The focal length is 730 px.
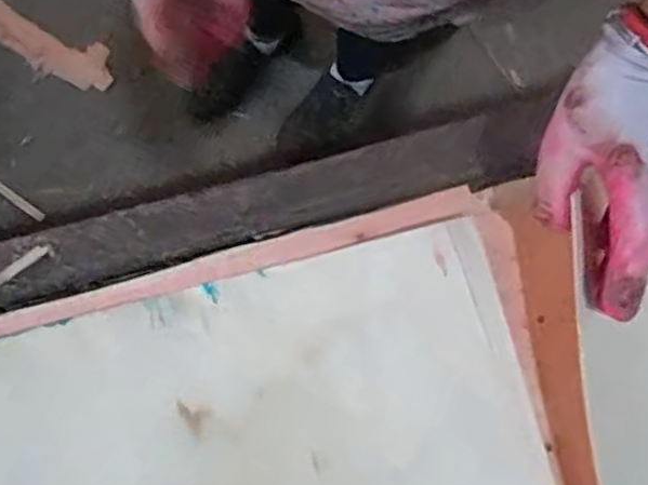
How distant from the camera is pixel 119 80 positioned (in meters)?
1.360

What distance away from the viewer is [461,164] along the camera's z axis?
63.6 centimetres

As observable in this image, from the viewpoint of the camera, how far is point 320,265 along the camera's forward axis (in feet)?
1.952

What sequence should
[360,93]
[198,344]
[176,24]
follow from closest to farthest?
[176,24]
[198,344]
[360,93]

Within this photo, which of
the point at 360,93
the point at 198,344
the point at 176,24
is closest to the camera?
the point at 176,24

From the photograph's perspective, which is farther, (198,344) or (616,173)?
(198,344)

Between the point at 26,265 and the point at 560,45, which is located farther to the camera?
the point at 560,45

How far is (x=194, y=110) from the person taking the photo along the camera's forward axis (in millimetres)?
1385

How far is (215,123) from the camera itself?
1.389 metres

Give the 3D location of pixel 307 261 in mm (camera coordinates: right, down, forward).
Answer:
(-14, 14, 596)

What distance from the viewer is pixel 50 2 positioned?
1.358m

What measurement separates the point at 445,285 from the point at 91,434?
0.975 feet

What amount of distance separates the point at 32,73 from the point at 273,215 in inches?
36.86

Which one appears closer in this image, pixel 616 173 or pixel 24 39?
pixel 616 173

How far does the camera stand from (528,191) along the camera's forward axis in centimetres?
62.0

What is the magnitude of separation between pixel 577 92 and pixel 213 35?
25.1cm

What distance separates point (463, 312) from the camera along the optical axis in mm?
589

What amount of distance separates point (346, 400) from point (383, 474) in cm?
6.0

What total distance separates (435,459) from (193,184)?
893 millimetres

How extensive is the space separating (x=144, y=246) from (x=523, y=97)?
98.0 centimetres

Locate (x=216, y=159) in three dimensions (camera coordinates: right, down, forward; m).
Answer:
(-0.206, -0.162, 1.378)

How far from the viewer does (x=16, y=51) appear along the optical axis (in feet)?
4.403

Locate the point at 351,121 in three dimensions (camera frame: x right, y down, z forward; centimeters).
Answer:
(4.7, -22.1, 130.9)
